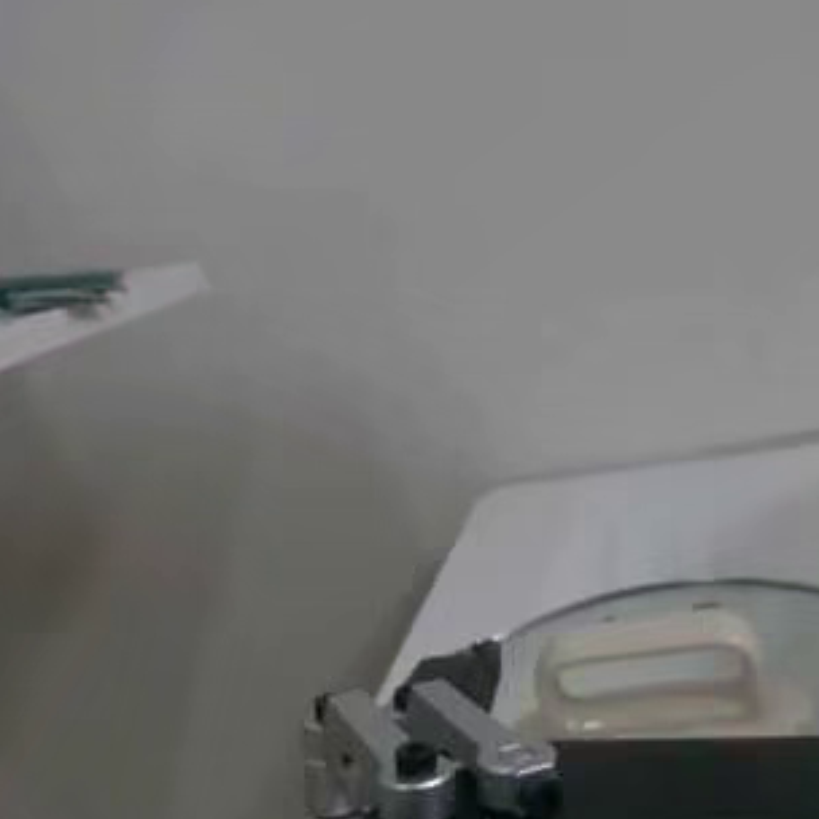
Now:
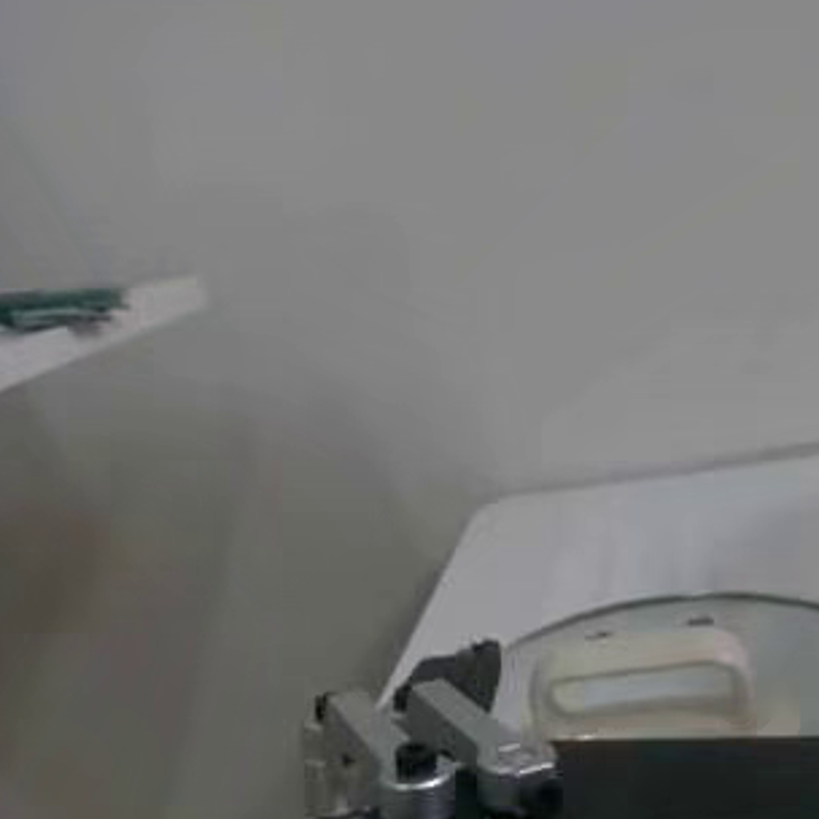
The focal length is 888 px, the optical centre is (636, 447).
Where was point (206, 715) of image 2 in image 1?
[206, 706]
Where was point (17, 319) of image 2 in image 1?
[13, 301]
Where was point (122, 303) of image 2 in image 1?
[120, 285]
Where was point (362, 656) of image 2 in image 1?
[361, 649]
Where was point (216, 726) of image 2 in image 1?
[217, 717]
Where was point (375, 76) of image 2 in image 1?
[376, 60]
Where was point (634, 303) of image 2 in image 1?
[637, 289]
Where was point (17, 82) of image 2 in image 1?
[14, 66]
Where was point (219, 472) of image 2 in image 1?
[219, 461]
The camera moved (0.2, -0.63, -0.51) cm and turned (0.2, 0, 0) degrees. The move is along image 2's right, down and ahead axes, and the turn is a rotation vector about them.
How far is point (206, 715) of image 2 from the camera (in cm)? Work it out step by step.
Same point in image 1: (206, 706)
Lens distortion: small
Corrected for the turn = (206, 706) rotated by (-0.2, 0, 0) degrees = (206, 709)
Disparity in y = 709 - 715 = -6 px, too small to triangulate
Depth by eye ≈ 76.8 cm
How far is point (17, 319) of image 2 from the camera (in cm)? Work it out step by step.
Same point in image 1: (13, 301)
Lens distortion: too large to triangulate
Depth by eye ≈ 41.3 cm
